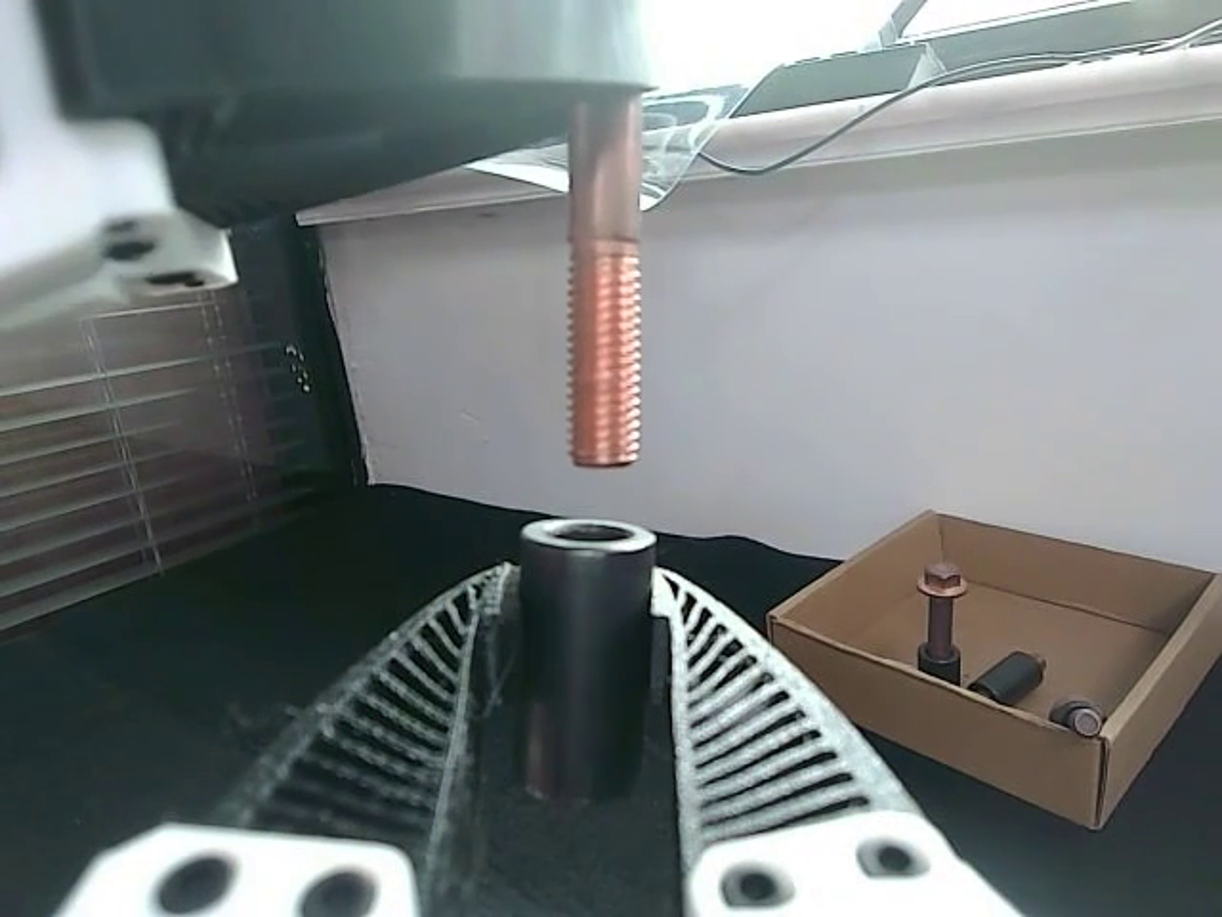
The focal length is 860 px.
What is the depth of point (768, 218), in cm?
60.1
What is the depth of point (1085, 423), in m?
0.523
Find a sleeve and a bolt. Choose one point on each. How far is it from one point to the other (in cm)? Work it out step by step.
Sleeve: pixel (589, 669), depth ≈ 12.6 cm
Bolt: pixel (606, 287), depth ≈ 12.3 cm
Gap in the image plane ≈ 5.5 cm
Depth gap = 12.6 - 12.3 = 0.3 cm
Distance = √(gap in the image plane² + depth gap²) = √(5.5² + 0.3²) = 5.5 cm
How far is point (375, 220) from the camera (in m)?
0.826
